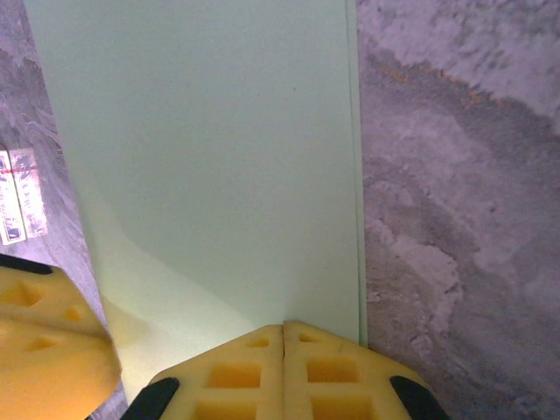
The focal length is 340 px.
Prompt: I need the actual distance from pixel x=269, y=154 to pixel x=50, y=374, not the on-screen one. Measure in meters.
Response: 0.069 m.

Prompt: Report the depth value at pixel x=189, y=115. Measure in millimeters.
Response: 98 mm.

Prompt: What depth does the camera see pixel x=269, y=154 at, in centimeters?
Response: 8.1 cm.

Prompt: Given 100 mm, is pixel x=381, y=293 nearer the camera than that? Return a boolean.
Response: True

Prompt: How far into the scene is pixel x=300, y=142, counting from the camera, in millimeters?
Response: 75 mm.

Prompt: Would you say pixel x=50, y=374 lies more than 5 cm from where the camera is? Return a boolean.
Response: True

